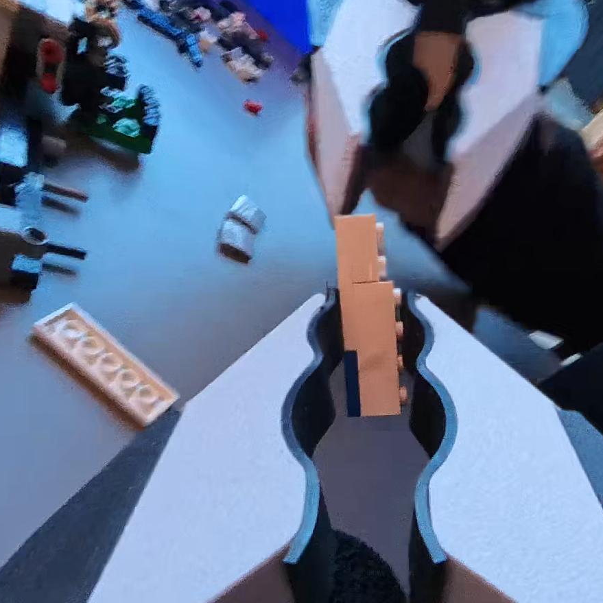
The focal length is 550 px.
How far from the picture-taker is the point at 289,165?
0.36m

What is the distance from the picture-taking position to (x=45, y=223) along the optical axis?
0.23m

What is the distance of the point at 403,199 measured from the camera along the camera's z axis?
26.8cm

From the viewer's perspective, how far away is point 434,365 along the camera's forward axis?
10.4 cm

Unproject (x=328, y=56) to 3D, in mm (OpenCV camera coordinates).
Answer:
(11, -75, 183)

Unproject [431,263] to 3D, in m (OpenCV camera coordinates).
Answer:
(0.097, -0.025, 0.392)

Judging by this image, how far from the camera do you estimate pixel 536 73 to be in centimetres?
17.5

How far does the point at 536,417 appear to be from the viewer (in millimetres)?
89

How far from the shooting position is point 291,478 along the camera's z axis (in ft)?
0.27

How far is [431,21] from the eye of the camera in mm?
217

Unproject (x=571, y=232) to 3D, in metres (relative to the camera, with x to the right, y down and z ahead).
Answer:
(0.169, -0.041, 0.326)

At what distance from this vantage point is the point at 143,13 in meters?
0.36
